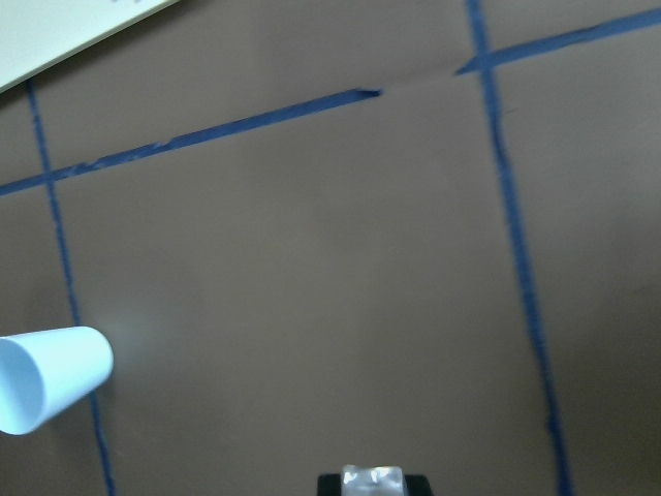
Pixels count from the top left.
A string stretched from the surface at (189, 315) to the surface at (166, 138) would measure 0.152 m.
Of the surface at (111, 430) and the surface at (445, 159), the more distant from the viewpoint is the surface at (111, 430).
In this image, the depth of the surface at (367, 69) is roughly 0.352 m.
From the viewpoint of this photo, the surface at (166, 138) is 0.405 m away.
